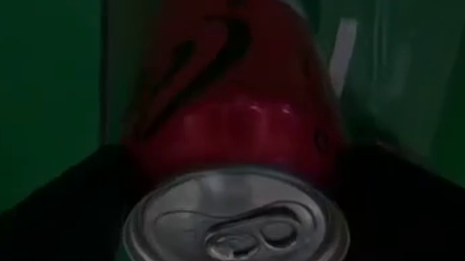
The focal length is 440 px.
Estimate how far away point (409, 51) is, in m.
0.217
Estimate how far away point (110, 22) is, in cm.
22.2
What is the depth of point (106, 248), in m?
0.087
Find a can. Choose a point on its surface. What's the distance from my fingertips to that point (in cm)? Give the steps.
Where the fingertips would meet: at (228, 163), depth ~ 10.9 cm
Can: at (239, 237), depth ~ 9.9 cm
Ahead = object depth - fingertip depth = 9.9 - 10.9 = -1.0 cm
Right of the fingertips ~ 0.2 cm
Down from the fingertips ~ 1.5 cm
Distance = sqrt(ahead**2 + right**2 + down**2) = sqrt((-1.0)**2 + 0.2**2 + 1.5**2) = 1.8 cm
